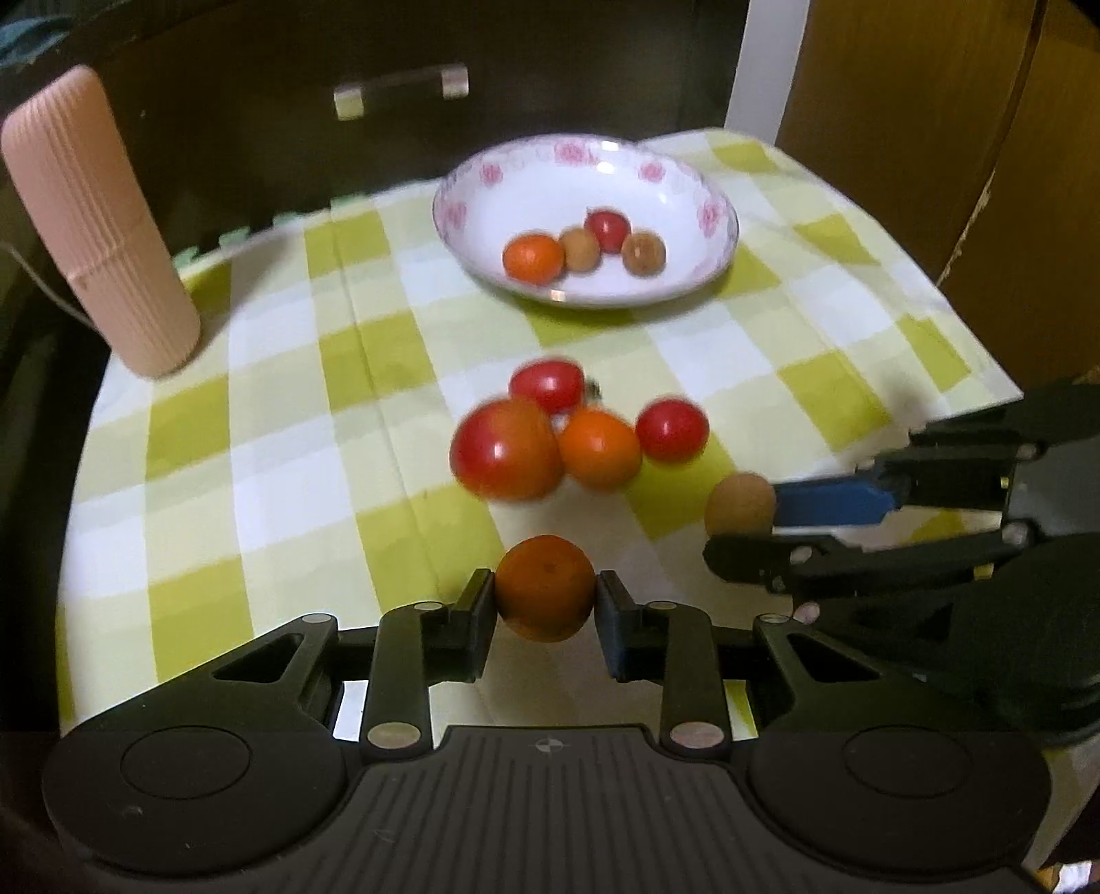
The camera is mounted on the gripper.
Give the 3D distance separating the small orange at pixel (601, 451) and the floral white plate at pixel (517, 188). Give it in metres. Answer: It comes to 0.218 metres.
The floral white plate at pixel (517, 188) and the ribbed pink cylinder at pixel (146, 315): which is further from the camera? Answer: Probably the floral white plate.
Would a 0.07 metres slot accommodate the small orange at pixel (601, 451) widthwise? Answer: yes
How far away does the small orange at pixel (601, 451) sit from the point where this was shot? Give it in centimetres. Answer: Estimated at 20.3 centimetres.
